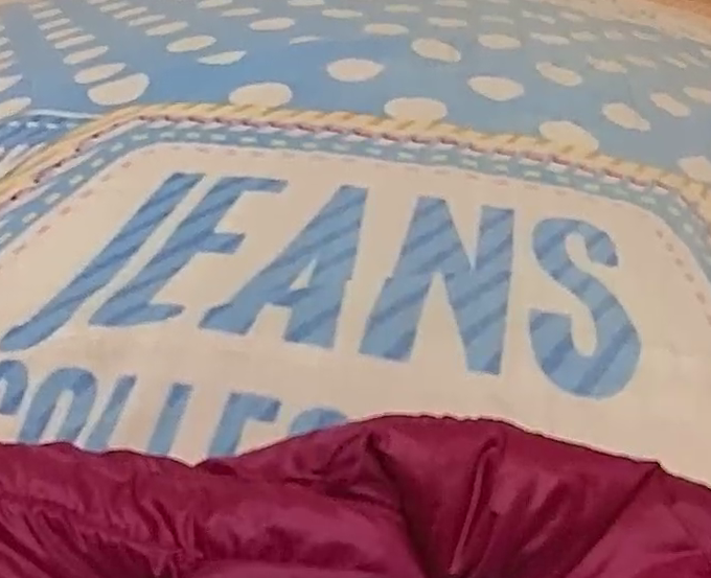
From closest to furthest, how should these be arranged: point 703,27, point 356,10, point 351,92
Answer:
point 351,92, point 356,10, point 703,27

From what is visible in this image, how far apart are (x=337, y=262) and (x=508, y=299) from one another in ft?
0.16

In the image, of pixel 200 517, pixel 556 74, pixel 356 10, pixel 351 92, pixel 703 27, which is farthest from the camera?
pixel 703 27

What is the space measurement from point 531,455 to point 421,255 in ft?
0.30

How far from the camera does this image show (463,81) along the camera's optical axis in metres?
0.33

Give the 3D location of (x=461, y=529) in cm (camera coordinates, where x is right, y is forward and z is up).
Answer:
(1.9, 10.6, -4.1)

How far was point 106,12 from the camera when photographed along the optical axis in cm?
49.2

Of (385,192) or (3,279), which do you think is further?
(385,192)

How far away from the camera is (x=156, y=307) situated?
0.560ft

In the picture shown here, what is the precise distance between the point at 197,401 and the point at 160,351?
0.02 meters

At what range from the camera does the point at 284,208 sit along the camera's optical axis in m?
0.21

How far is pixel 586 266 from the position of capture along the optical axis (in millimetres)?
200

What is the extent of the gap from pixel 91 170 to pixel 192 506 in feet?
0.57

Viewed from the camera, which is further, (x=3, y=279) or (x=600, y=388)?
(x=3, y=279)

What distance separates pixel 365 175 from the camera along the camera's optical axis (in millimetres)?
235

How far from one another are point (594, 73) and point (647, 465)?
32.3 cm

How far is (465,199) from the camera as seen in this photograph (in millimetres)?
227

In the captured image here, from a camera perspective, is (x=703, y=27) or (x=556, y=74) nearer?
(x=556, y=74)

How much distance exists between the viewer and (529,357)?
6.42 inches

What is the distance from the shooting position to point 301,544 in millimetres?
102

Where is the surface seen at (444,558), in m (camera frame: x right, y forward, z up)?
(0.016, 0.104, -0.046)

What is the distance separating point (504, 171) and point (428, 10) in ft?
0.89

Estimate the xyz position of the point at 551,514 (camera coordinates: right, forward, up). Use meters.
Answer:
(0.035, 0.106, -0.038)
